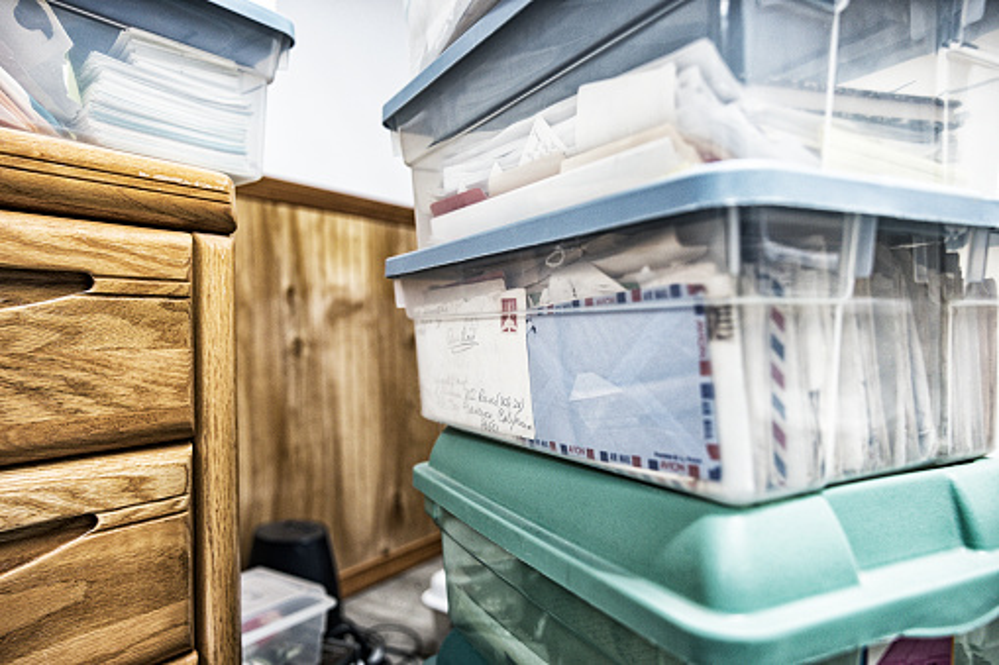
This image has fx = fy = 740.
What's the camera depth reading for the envelope seen at x=627, y=381?

The depth is 42.3 centimeters.

Looking at this photo, what's the depth of the handwritten envelope seen at x=475, y=359?

Its depth is about 55.2 centimeters.

